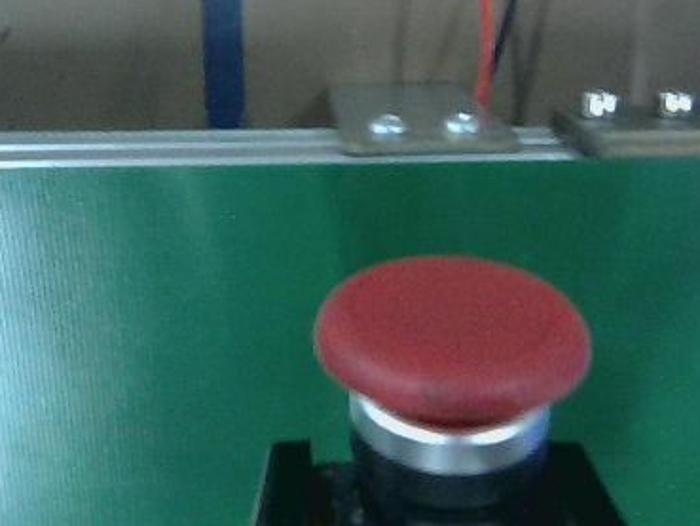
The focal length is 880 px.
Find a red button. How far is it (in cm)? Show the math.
Pixel: (452, 340)
Opposite edges: (315, 342), (589, 342)
Size in the image = 589 - 315 = 274 px
True size ~ 4.1 cm
Distance from the camera = focal length * true size / size in the image = 880 * 4.1 / 274 = 13.2 cm
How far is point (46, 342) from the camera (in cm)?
17.4
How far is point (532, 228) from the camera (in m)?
0.171
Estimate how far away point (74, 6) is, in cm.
22.4
